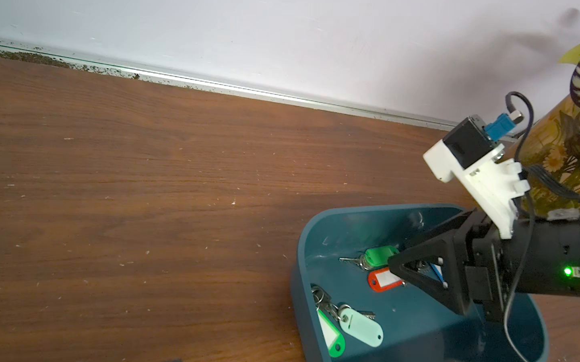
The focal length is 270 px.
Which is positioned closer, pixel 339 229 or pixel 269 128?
pixel 339 229

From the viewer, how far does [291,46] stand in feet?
1.340

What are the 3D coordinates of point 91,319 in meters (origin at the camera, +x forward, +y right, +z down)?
(0.204, -0.148, 0.098)

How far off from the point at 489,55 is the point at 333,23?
285 mm

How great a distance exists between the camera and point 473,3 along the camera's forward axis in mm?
395

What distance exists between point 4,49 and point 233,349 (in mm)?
403

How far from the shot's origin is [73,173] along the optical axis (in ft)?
0.893

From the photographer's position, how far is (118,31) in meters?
0.366

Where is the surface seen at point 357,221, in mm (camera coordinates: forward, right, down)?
(264, 68, 39)

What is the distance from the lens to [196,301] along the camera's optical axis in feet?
0.758

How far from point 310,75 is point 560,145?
0.375 meters

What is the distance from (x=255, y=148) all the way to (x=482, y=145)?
0.249 metres

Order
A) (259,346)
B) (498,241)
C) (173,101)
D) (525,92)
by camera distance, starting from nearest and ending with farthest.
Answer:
(498,241), (259,346), (173,101), (525,92)

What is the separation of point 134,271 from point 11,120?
193mm

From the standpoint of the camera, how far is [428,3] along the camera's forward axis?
0.388m

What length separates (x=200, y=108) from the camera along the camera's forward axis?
372 mm

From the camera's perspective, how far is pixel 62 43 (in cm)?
36.7

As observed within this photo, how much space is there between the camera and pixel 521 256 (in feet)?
0.604

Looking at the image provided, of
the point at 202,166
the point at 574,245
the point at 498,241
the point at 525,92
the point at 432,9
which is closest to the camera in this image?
the point at 574,245

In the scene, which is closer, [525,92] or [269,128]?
[269,128]

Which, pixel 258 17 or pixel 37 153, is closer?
pixel 37 153

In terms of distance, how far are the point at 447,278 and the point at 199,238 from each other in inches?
8.95

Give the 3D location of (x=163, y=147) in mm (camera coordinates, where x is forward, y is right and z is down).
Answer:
(320, -141, -33)
